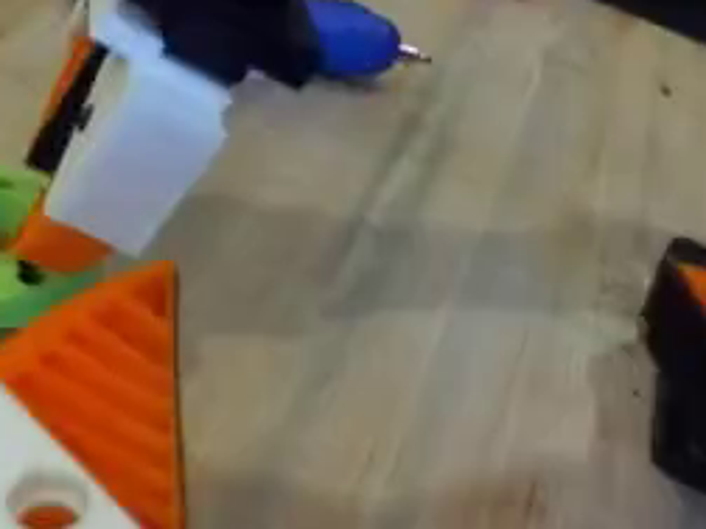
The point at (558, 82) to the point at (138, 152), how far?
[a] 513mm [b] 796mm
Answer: a
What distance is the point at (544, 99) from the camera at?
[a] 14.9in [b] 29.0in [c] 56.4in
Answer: b
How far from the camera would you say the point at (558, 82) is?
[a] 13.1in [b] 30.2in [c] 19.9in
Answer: b
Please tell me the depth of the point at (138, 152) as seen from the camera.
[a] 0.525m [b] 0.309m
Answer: b
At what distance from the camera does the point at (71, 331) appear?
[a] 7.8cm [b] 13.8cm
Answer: b
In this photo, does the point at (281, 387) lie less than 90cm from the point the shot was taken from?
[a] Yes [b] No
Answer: a
